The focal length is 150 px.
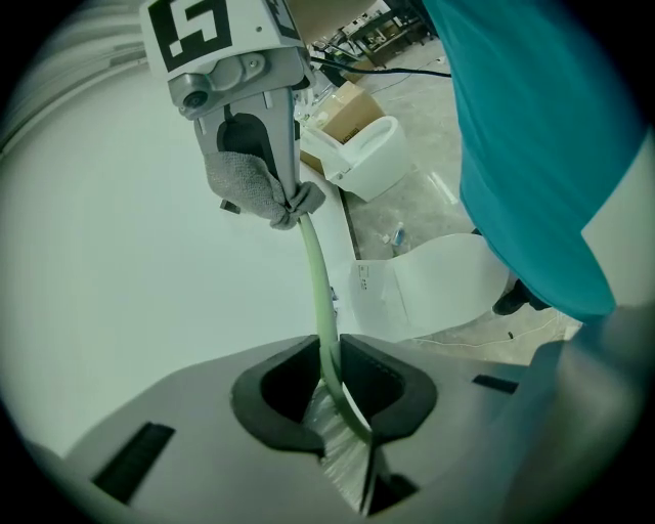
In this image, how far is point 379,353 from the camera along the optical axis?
0.079 m

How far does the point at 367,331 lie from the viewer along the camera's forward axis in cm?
53.3

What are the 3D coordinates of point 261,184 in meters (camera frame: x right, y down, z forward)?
(-0.057, -0.066, 0.120)

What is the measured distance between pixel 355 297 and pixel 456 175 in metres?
1.200

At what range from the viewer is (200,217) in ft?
1.731

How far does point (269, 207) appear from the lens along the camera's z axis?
12.8cm

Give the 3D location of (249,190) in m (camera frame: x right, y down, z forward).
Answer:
(-0.066, -0.059, 0.115)

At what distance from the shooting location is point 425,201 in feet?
3.358

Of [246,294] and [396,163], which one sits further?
[396,163]

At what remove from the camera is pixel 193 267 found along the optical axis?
0.460 meters

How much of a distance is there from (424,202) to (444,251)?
69.7cm

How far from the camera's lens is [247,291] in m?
0.576

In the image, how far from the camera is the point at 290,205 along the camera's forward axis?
0.139m

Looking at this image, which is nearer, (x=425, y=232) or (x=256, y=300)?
(x=256, y=300)

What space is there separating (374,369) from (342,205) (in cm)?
153.4

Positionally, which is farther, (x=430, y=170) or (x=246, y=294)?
(x=430, y=170)

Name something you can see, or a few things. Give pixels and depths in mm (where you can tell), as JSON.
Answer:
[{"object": "thin pale green handle", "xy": [317, 275]}, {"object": "cloth", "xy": [260, 188], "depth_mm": 120}]

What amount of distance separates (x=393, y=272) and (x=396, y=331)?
0.859ft
